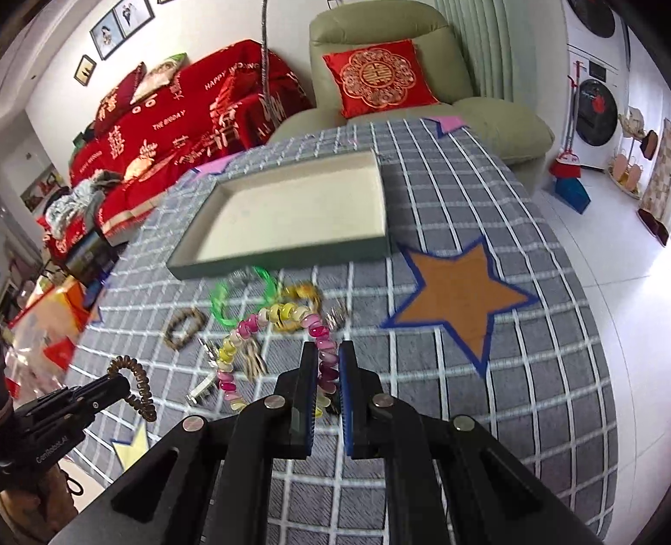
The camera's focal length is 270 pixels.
- From the camera's viewpoint, is pixel (292, 247) closer in than pixel (403, 484)?
- Nope
- From the camera's viewpoint, is pixel (467, 207) closer in than pixel (145, 221)?
- Yep
- From the camera's viewpoint, is pixel (507, 243) closer in than pixel (387, 390)?
- Nope
- Find the real distance, not the image one, between pixel (439, 98) and pixel (145, 221). [inches]
- About 46.9 in apart.
